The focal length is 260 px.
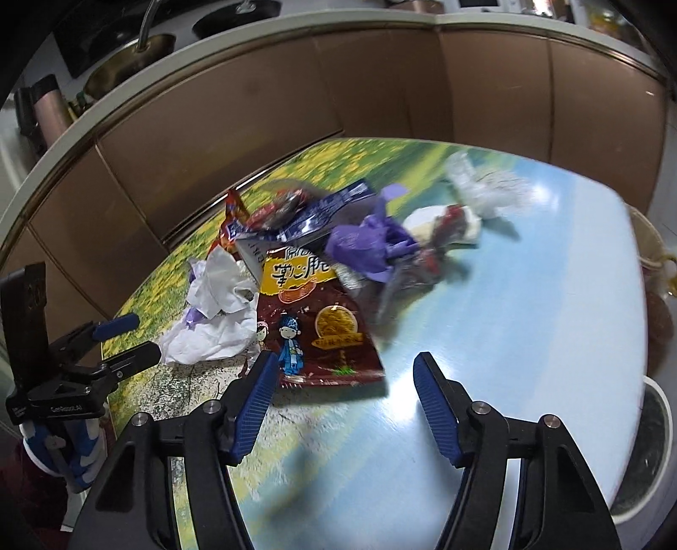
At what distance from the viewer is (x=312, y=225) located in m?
0.21

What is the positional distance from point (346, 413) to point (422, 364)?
0.217 ft

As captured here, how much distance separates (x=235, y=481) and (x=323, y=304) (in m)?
0.14

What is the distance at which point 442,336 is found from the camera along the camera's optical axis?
0.529ft

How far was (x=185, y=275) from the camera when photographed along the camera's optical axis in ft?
1.00

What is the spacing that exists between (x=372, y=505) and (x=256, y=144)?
674mm

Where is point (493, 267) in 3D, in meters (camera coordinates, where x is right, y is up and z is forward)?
(0.118, 0.017, 0.184)

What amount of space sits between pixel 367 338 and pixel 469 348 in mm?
66

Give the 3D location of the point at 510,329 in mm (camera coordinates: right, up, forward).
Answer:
(110, -27, 148)

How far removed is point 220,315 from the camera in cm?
20.5

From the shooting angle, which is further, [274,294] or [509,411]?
[274,294]

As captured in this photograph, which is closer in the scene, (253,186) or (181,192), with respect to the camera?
(253,186)

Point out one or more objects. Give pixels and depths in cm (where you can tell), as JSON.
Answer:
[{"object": "clear crumpled plastic bag", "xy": [478, 186]}, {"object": "white-rimmed bin", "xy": [652, 448]}, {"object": "dark blue wrapper", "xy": [313, 215], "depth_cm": 21.9}, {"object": "pale countertop", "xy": [118, 99]}, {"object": "dark red snack bag", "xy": [317, 321], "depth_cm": 15.5}]

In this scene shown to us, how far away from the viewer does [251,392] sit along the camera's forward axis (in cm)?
8.4

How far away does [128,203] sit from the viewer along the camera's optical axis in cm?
40.4

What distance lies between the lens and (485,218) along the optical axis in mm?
221

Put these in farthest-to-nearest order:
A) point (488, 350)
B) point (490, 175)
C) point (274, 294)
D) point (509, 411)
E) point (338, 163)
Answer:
point (338, 163), point (490, 175), point (274, 294), point (488, 350), point (509, 411)

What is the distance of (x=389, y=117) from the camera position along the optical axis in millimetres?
715
